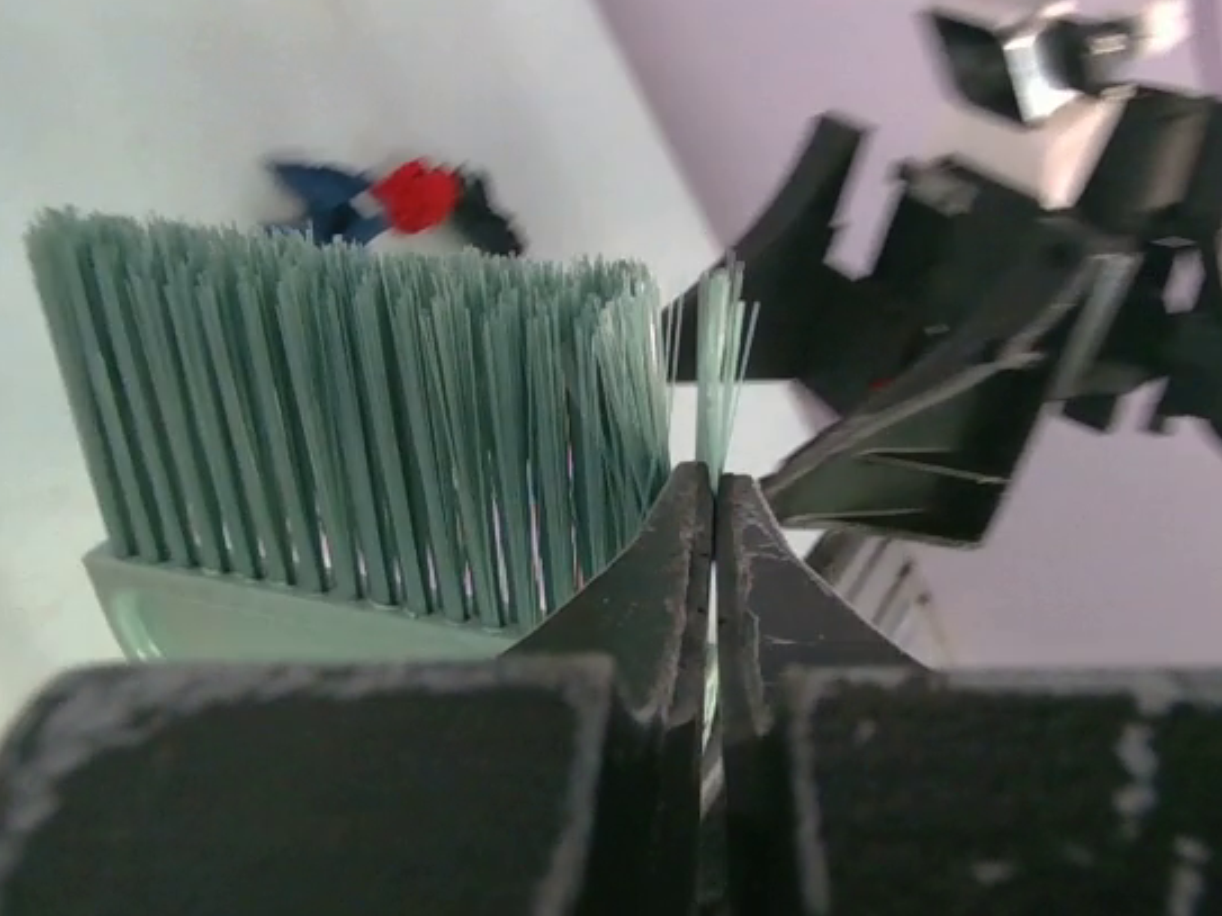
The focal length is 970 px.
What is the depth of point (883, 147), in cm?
66.4
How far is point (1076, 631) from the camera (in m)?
0.722
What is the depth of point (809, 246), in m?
0.344
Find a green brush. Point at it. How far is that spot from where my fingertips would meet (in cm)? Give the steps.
Where the fingertips would meet: pixel (719, 497), depth ≈ 14.9 cm
Green brush: pixel (376, 421), depth ≈ 15.6 cm
Forward = object depth - fingertip depth = 15.6 - 14.9 = 0.7 cm
Right of the fingertips ≈ -5.5 cm
Down from the fingertips ≈ -1.1 cm
Straight-line distance = √(forward² + right² + down²) = √(0.7² + (-5.5)² + (-1.1)²) = 5.7 cm
